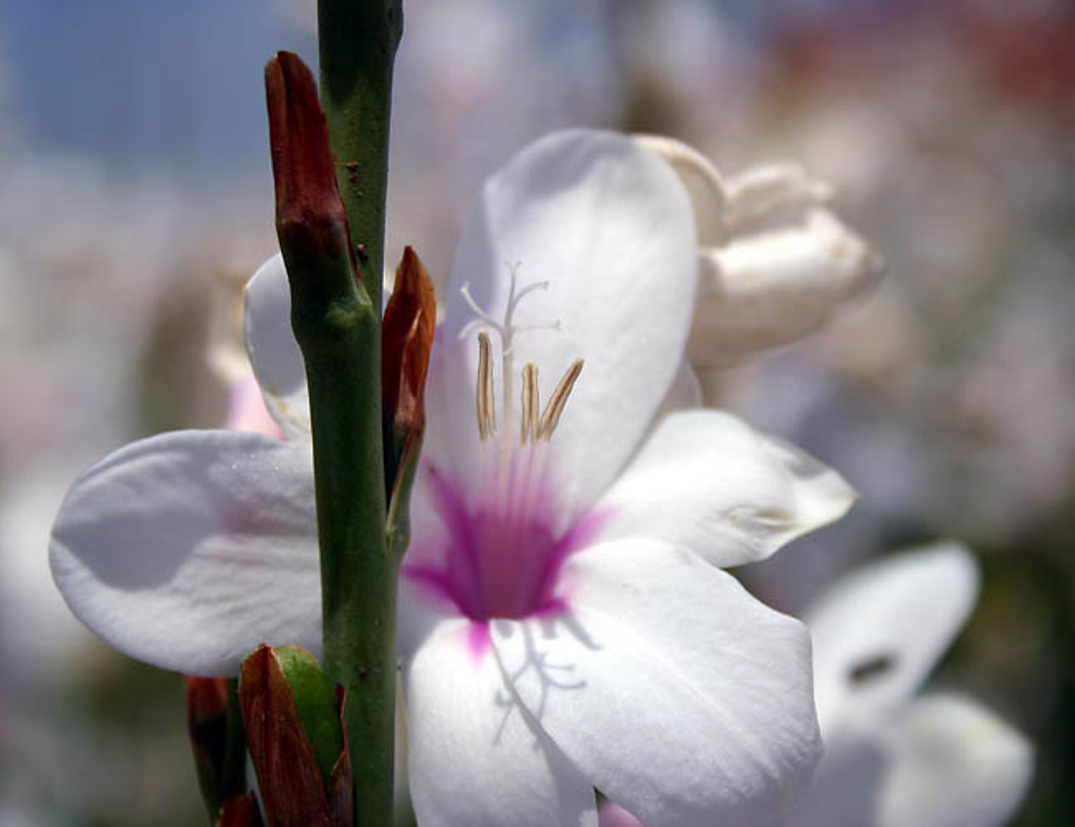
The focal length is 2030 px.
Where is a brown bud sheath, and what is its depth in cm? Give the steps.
Position in the image: (407, 349)
Endpoints: (391, 483), (412, 248)
Size in pixels = √((412 - 391)² + (483 - 248)²) = 236 px
True size ≈ 1.5 cm
Depth = focal length × true size / size in pixels = 2030 × 1.5 / 236 = 12.9 cm
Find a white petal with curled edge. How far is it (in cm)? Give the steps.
Position in the image: (582, 303)
Endpoints: (566, 508), (606, 134)
Size in pixels = √((606 - 566)² + (508 - 134)²) = 376 px
True size ≈ 2.6 cm
Depth = focal length × true size / size in pixels = 2030 × 2.6 / 376 = 14.0 cm
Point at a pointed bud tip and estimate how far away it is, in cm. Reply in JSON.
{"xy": [300, 146], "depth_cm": 11.4}
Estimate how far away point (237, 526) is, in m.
0.127
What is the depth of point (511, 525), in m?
0.140
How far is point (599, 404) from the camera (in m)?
0.139
